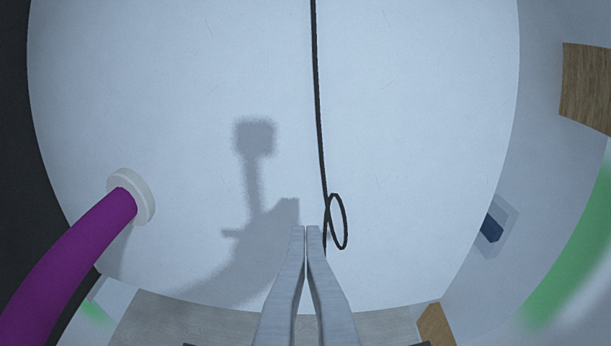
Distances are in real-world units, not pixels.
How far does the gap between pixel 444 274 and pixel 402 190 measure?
233 mm

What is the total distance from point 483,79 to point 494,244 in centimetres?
161.0

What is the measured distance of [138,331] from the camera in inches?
15.94

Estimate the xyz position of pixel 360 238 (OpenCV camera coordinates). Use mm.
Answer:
(73, 87, 277)

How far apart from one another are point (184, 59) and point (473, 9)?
0.325 meters

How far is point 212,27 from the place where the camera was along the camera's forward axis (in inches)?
6.78

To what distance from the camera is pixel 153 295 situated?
21.28 inches

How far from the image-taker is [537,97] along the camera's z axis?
91.5cm

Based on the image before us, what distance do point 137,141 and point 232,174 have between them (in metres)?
0.139

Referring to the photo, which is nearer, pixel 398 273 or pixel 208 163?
pixel 208 163

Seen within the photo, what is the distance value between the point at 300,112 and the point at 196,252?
0.854ft

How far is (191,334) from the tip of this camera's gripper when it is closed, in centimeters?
59.4

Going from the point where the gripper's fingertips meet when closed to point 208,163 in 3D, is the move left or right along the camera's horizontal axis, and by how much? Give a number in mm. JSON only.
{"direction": "left", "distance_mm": 110}

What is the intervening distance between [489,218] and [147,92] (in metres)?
1.626

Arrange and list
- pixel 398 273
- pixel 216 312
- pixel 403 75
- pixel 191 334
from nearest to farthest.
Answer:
pixel 403 75, pixel 398 273, pixel 191 334, pixel 216 312

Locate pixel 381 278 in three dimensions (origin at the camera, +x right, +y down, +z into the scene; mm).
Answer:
(123, 171, 316)

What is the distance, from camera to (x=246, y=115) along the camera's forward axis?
0.212 meters

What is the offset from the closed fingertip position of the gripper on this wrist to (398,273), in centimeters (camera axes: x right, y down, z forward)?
(15.0, 11.7, 15.8)

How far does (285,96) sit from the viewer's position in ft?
0.668

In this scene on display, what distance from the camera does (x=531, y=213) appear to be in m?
1.355

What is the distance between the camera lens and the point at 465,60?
17.7 centimetres

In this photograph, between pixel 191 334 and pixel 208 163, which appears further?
pixel 191 334

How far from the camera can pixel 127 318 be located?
430 millimetres

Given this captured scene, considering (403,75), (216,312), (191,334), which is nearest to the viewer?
(403,75)

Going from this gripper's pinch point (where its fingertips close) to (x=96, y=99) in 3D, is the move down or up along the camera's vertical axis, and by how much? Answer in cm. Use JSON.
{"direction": "up", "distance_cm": 14.8}

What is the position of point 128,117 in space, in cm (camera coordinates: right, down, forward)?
(-22.2, -7.0, 20.9)
